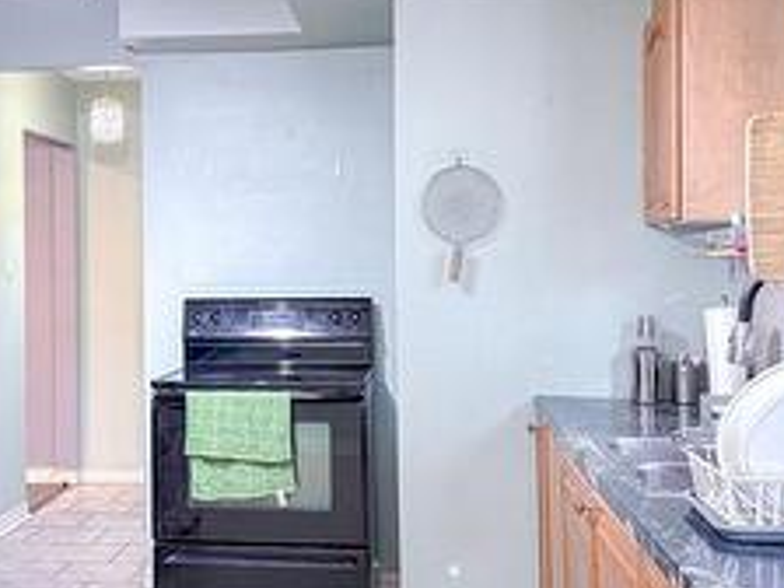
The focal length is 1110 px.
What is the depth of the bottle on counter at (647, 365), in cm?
316.0
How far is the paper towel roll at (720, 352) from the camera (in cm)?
288.3
